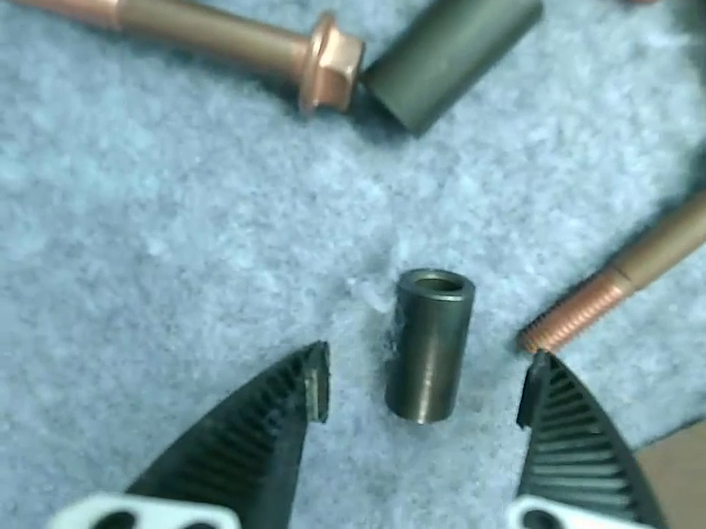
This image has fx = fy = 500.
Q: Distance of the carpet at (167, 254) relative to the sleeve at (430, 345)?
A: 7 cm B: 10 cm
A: A
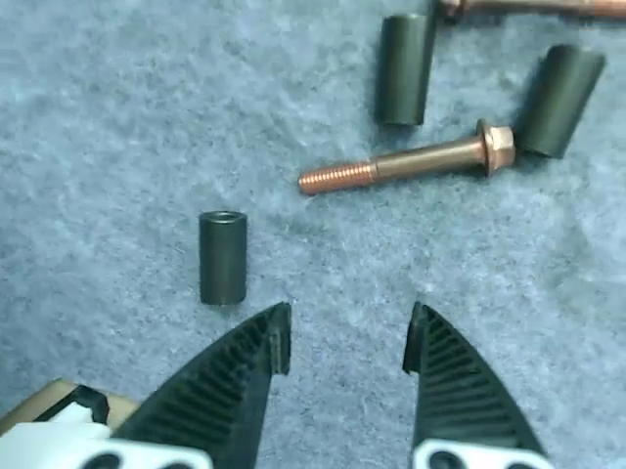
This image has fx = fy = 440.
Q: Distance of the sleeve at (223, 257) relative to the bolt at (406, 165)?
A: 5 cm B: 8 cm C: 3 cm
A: B
